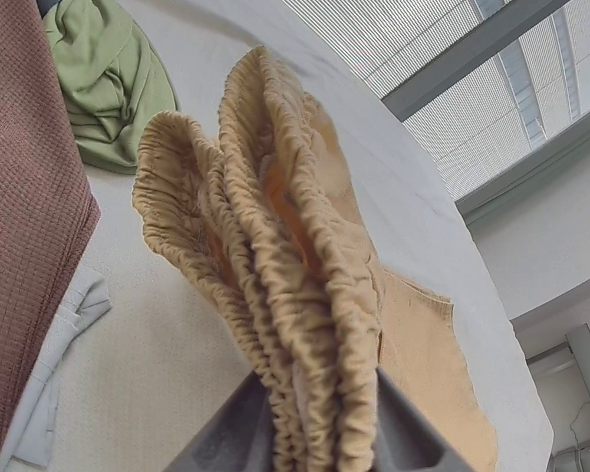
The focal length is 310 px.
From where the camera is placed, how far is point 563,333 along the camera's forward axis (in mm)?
1826

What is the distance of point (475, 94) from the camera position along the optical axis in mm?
1322

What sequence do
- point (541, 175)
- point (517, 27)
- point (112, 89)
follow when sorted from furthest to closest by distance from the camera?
point (541, 175), point (517, 27), point (112, 89)

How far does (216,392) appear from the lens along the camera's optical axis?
15.4 cm

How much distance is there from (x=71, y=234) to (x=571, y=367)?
2977 mm

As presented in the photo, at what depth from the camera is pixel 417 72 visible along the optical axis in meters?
1.29

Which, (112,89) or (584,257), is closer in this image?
(112,89)

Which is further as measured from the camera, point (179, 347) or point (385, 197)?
point (385, 197)

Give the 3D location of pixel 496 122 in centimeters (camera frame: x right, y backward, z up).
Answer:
(117.9, -148.4, 63.7)

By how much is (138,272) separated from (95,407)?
2.77 inches

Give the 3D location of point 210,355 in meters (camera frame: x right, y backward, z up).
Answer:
(-0.046, -0.163, -0.066)

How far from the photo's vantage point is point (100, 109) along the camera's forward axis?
146 mm

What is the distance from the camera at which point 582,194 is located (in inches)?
58.22

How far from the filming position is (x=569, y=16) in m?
0.94

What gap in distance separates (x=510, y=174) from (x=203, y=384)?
2163 millimetres

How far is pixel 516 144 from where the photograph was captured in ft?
5.33

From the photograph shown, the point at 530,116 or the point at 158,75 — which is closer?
the point at 158,75

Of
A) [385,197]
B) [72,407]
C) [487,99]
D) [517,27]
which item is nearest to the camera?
[72,407]

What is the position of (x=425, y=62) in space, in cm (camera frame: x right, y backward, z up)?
(61.7, -122.3, 81.4)

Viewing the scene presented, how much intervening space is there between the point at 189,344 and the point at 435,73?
1534mm

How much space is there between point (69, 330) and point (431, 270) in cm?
51.3

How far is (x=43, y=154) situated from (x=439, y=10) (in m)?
1.48

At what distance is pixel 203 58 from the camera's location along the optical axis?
28.9cm
